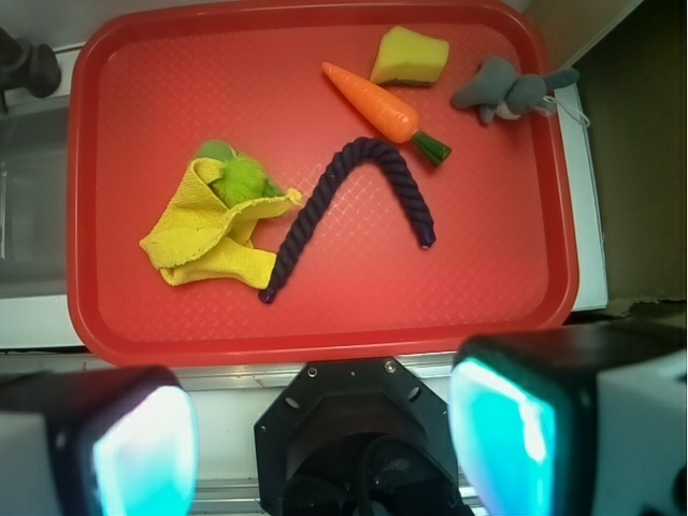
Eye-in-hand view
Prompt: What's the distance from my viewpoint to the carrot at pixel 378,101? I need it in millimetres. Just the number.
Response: 273

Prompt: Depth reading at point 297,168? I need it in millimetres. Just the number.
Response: 290

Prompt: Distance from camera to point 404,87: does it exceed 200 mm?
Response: yes

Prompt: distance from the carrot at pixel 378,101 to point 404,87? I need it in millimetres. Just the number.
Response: 40

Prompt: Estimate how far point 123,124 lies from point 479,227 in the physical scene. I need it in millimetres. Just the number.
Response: 313

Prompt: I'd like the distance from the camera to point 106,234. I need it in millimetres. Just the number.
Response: 287

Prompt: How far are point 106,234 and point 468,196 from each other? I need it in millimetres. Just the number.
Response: 301

